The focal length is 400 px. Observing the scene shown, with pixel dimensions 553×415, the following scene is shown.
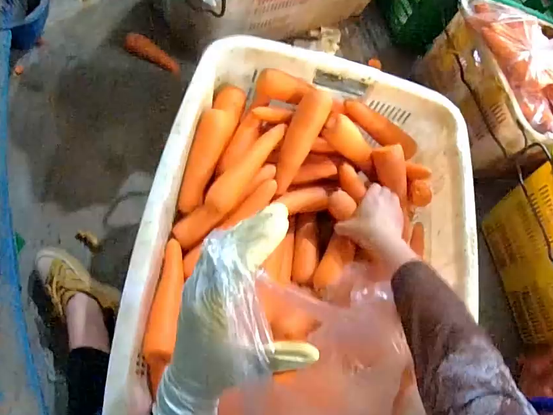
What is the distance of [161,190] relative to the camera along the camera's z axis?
0.496 meters

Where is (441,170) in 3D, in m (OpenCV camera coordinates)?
(0.293, -0.074, 0.684)

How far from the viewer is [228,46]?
2.025 feet

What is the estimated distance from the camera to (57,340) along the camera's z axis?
0.713 meters

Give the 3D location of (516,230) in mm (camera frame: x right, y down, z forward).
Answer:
(582, 35, 862)

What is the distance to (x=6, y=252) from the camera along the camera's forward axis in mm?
618

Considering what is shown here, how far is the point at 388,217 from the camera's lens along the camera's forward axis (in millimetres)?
607

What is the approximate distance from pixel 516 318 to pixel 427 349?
0.684m

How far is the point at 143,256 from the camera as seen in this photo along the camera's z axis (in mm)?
459

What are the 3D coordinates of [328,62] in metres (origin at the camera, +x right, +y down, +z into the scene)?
(0.085, -0.255, 0.666)

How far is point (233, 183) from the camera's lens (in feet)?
1.997

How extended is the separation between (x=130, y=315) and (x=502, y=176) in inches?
34.36

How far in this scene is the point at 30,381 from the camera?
0.538m

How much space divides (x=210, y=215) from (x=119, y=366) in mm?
267

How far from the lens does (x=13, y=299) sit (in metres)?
0.594

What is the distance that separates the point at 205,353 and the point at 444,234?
489mm
